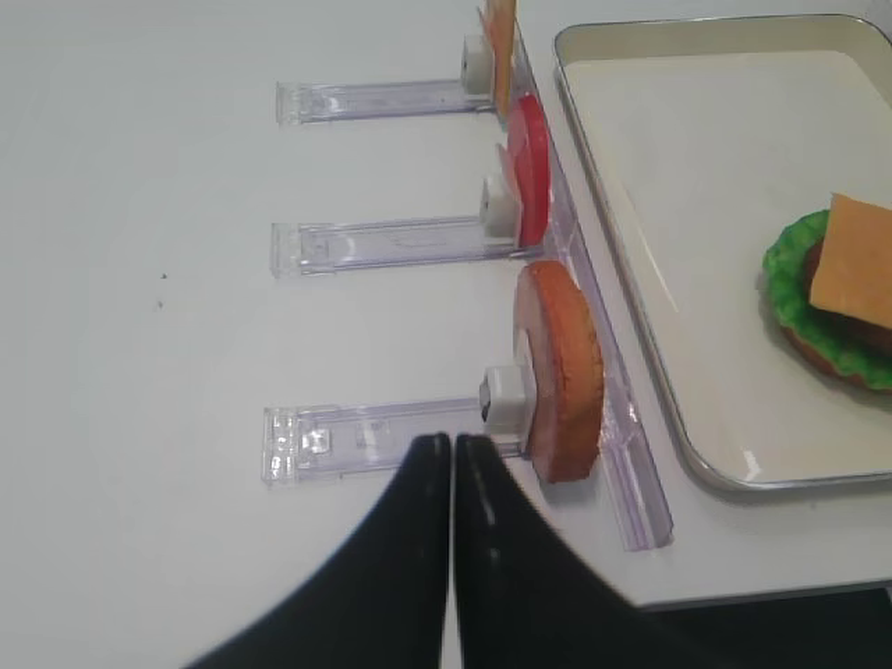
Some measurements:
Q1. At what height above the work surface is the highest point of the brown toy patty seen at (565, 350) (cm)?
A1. 9.7 centimetres.

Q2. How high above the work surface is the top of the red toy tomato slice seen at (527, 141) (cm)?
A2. 7.7 centimetres.

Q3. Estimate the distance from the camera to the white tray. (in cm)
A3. 47.0 centimetres.

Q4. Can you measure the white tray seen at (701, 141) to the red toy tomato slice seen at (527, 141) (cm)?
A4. 17.2 centimetres.

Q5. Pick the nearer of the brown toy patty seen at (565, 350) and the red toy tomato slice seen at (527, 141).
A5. The brown toy patty.

